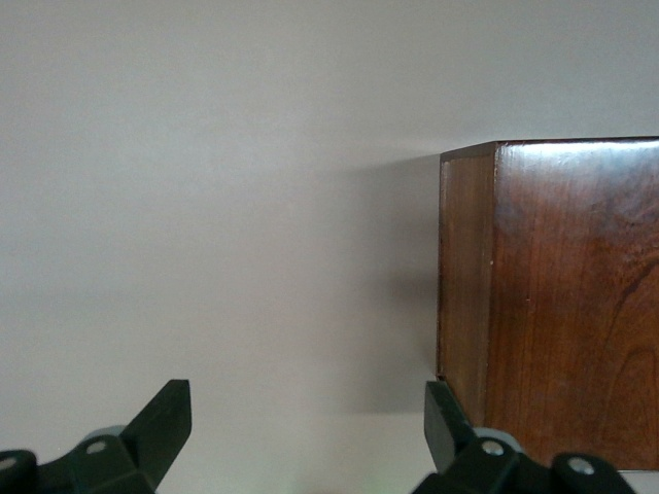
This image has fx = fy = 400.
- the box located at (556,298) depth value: 38.5 centimetres
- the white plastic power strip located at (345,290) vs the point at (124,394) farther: Not in view
